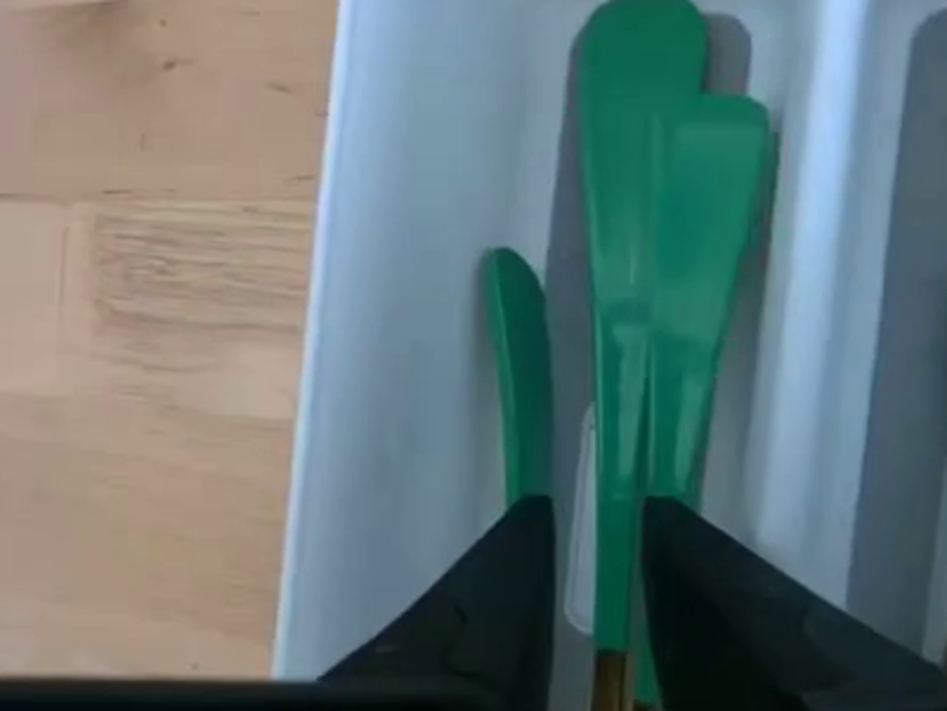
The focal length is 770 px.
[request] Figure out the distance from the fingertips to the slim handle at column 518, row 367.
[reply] ~2.9 cm
